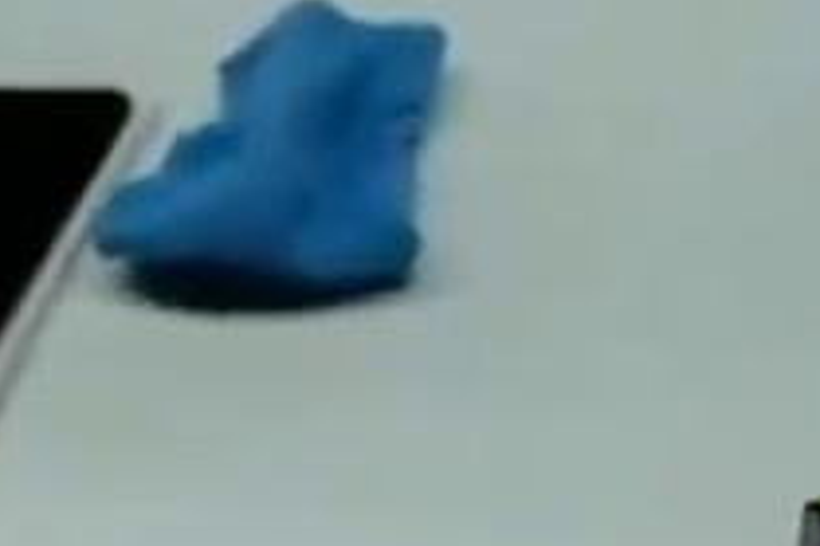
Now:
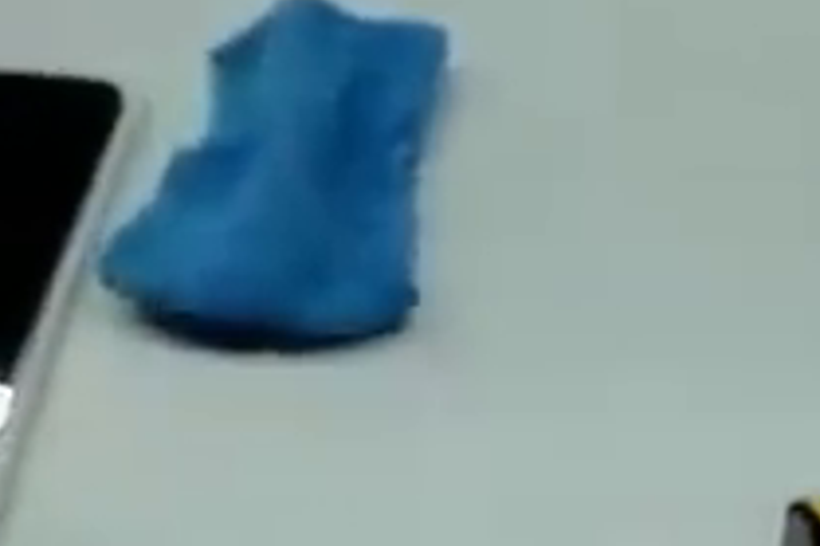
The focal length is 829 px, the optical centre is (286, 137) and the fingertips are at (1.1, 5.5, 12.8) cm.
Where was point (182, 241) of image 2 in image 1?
[178, 198]
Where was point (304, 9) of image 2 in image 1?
[308, 12]
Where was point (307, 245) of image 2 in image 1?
[303, 193]
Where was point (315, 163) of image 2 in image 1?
[313, 126]
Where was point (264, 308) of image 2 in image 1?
[258, 250]
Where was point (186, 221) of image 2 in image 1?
[183, 185]
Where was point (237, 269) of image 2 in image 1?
[231, 214]
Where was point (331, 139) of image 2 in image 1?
[329, 106]
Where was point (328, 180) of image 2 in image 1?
[326, 142]
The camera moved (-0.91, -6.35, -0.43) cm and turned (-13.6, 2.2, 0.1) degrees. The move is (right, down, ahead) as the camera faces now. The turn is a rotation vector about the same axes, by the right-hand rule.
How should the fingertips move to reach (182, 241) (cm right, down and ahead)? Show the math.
In image 1: (178, 198)
Lens distortion: small
With the camera's turn undone = (178, 198) rotated by (13.6, -2.2, -0.1) degrees = (144, 0)
Disparity in y = 0 - 241 = -241 px
Pixels from centre = 0 - 137 = -137 px
Depth = (focal length × move down - pixels from centre × move ahead) / disparity = (829 × (-6.35) - (-137) × (-0.43)) / (-241) = (-5264.15 - 58.91) / (-241) = -5323.06 / (-241) = 22.1 cm
Right of the camera = (x - centre x) × depth / focal length = (182 - 286) × 22.1 / 829 = -2.8 cm
Down from the camera = (y - centre y) × depth / focal length = (241 - 137) × 22.1 / 829 = 2.8 cm
Offset = (right, down, depth) - fingertips = (-2.8, 2.8, 22.1) - (1.1, 5.5, 12.8) = (-3.9, -2.7, 9.3) cm
Is that point where the fingertips would close? no
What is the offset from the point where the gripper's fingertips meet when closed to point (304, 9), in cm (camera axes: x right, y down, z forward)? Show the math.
In image 1: (308, 12)
Lens distortion: small
With the camera's turn undone = (308, 12) rotated by (13.6, -2.2, -0.1) degrees = (276, -201)
Disparity in y = -201 - 9 = -210 px
Pixels from centre = -201 - 137 = -338 px
Depth = (focal length × move down - pixels from centre × move ahead) / disparity = (829 × (-6.35) - (-338) × (-0.43)) / (-210) = (-5264.15 - 145.34) / (-210) = -5409.49 / (-210) = 25.8 cm
Right of the camera = (x - centre x) × depth / focal length = (304 - 286) × 25.8 / 829 = 0.6 cm
Down from the camera = (y - centre y) × depth / focal length = (9 - 137) × 25.8 / 829 = -4.0 cm
Offset = (right, down, depth) - fingertips = (0.6, -4.0, 25.8) - (1.1, 5.5, 12.8) = (-0.5, -9.5, 13.0) cm
Is that point where the fingertips would close? no
